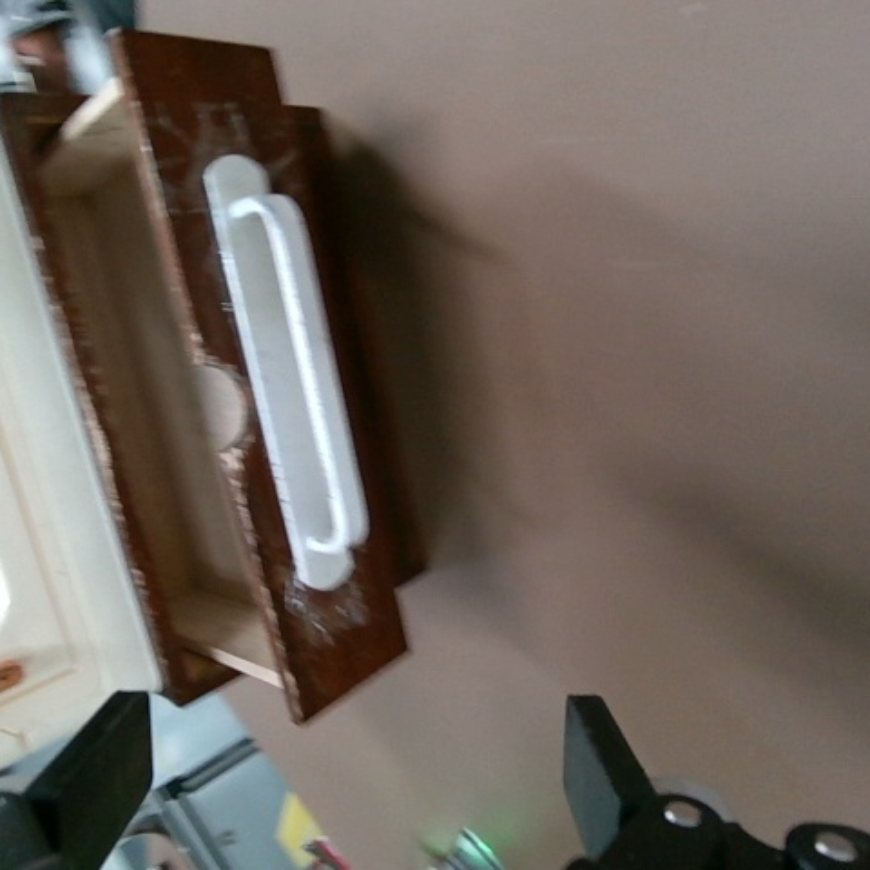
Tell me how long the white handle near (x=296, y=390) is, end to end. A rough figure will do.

0.21 m.

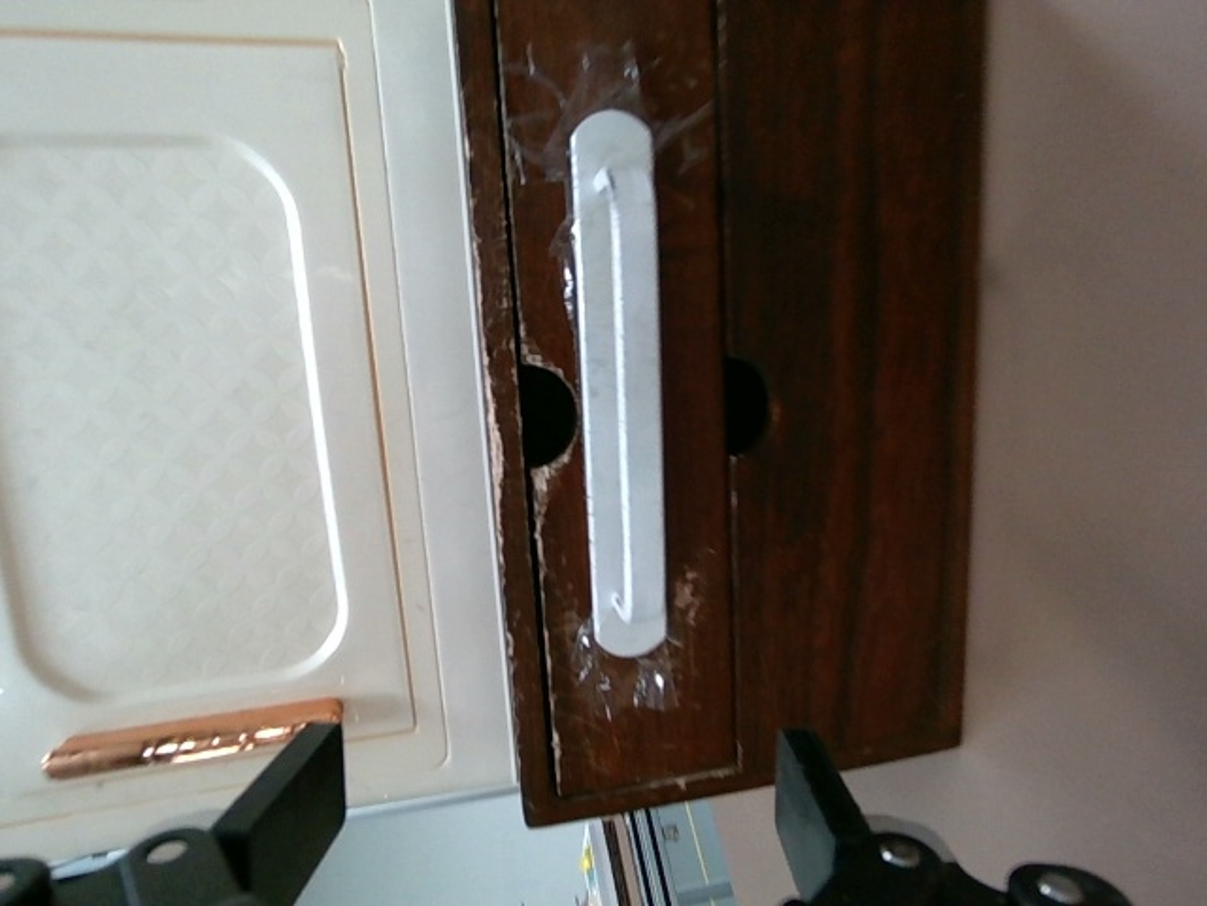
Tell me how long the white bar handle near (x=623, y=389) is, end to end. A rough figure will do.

0.21 m.

